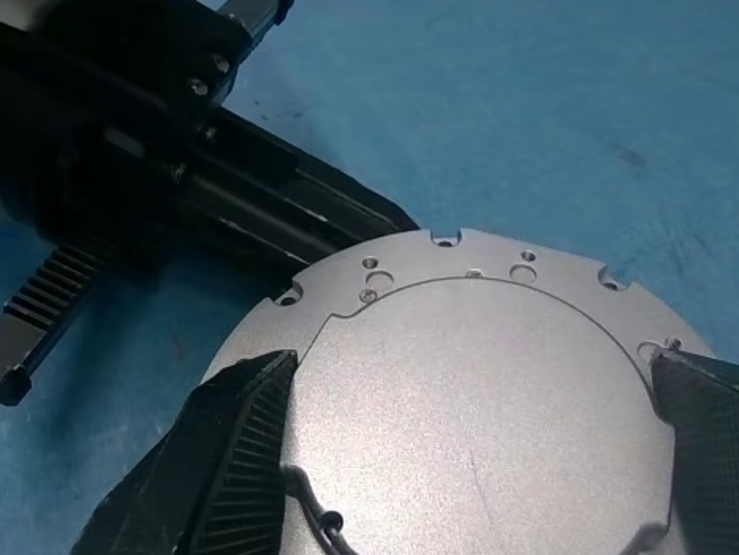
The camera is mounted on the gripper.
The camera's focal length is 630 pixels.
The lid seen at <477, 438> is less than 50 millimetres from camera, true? No.
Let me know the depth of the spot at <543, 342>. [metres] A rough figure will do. 0.10 metres.
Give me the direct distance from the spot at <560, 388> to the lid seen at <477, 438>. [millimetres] 16 millimetres.
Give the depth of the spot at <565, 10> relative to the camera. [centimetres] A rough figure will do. 24 centimetres.
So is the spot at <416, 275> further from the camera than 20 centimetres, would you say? No.
